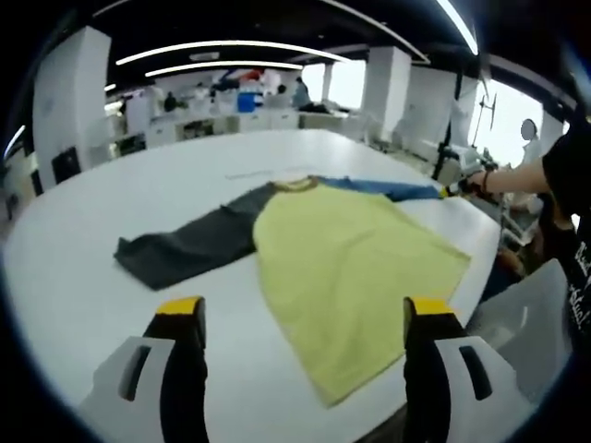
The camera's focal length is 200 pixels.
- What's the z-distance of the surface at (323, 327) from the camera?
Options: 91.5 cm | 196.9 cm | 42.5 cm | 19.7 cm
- 19.7 cm
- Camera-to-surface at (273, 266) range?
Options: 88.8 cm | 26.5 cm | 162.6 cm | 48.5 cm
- 26.5 cm
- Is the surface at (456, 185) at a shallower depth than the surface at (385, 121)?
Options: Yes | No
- Yes
